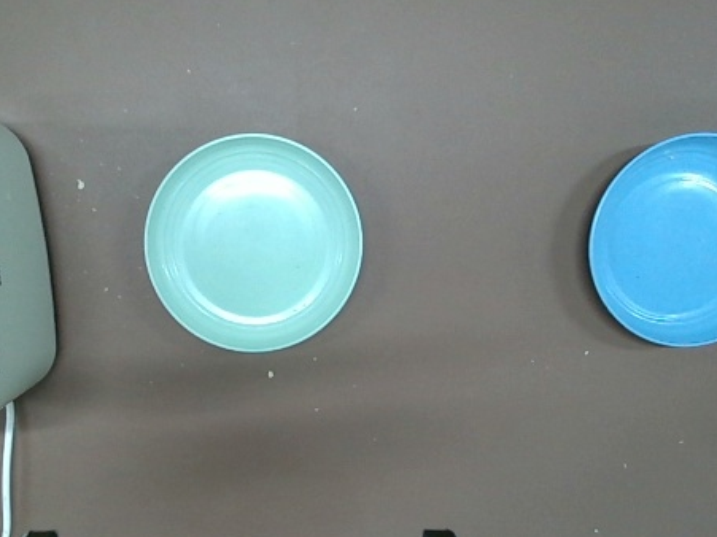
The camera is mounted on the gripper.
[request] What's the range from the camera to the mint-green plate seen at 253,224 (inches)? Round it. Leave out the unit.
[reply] 23
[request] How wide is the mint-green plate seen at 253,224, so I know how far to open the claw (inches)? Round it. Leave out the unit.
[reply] 8
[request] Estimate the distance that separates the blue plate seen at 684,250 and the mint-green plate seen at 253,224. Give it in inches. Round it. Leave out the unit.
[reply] 16
